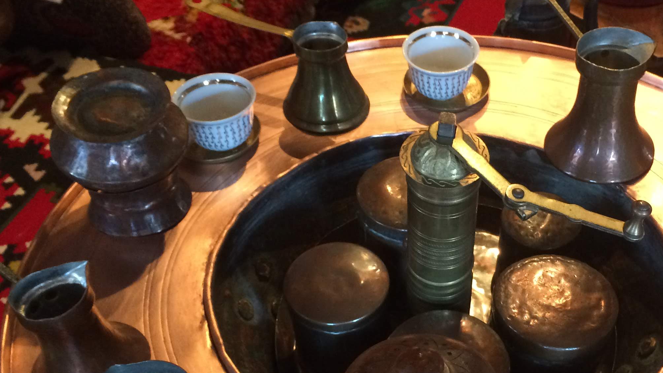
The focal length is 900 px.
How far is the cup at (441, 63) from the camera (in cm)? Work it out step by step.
Edge pixels: (402, 50), (479, 50)
True span ≈ 6.6 cm
Span in the image = 479 - 402 = 77 px
Depth = focal length × true span / span in the image = 900 × 6.6 / 77 = 77.1 cm
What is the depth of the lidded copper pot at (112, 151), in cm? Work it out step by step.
Edge pixels: (120, 67), (120, 236)
True span ≈ 12.5 cm
Span in the image = 236 - 67 = 169 px
Depth = focal length × true span / span in the image = 900 × 12.5 / 169 = 66.6 cm
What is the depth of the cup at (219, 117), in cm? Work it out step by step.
Edge pixels: (172, 99), (255, 99)
True span ≈ 6.7 cm
Span in the image = 255 - 172 = 83 px
Depth = focal length × true span / span in the image = 900 × 6.7 / 83 = 72.7 cm
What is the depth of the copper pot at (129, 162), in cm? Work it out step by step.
Edge pixels: (120, 66), (120, 235)
True span ≈ 12.5 cm
Span in the image = 235 - 66 = 169 px
Depth = focal length × true span / span in the image = 900 × 12.5 / 169 = 66.6 cm
